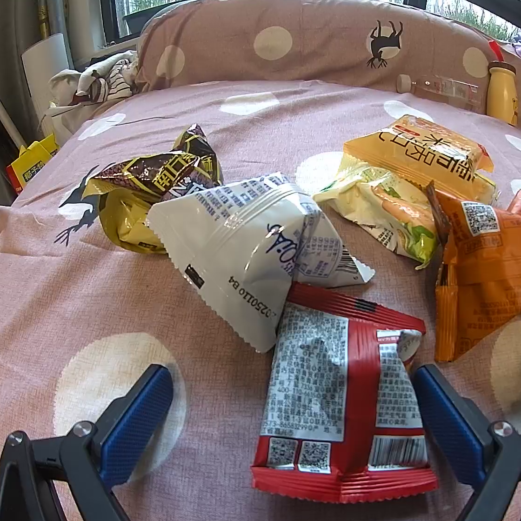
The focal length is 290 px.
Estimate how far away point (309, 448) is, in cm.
7.7
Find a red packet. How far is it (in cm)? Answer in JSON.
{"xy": [341, 402], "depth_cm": 8.5}
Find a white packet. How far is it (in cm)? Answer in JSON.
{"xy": [243, 258], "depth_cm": 9.8}
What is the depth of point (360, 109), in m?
0.276
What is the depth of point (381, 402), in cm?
8.5
